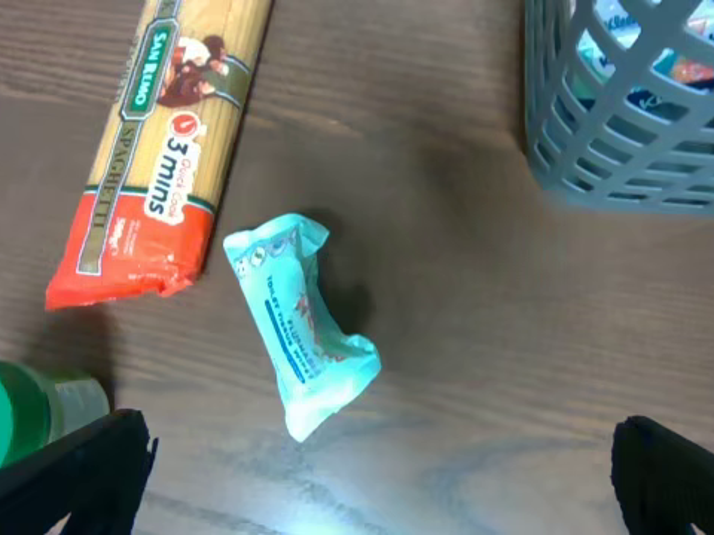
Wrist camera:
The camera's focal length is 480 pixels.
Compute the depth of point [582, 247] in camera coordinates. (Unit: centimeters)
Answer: 31.1 cm
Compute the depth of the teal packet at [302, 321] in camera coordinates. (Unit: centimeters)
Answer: 25.0 cm
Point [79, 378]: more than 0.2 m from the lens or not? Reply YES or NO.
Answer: YES
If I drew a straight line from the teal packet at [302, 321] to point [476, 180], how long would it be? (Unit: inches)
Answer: 6.3 in
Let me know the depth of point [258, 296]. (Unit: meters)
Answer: 0.272 m
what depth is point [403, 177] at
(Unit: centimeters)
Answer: 33.0 cm
